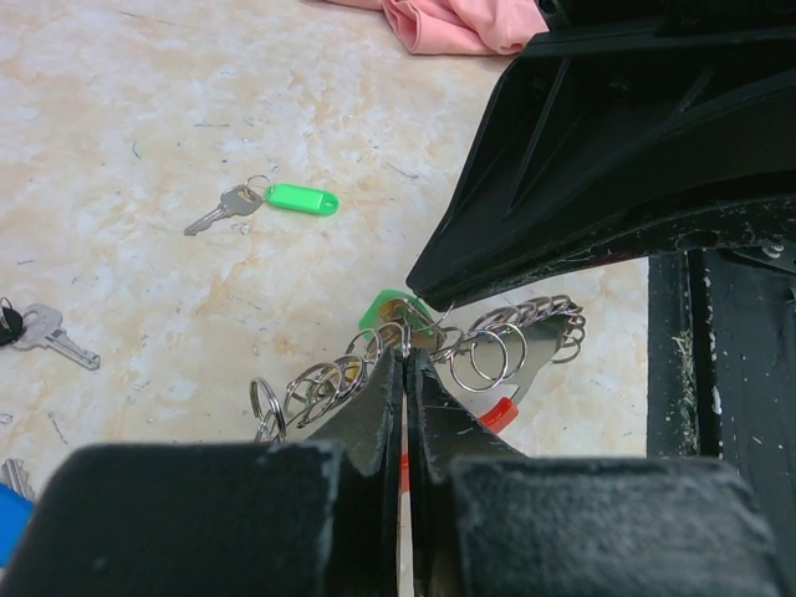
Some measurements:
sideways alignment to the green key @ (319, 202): Left 59 mm
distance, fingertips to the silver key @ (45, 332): 210 mm
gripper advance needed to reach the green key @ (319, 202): 175 mm
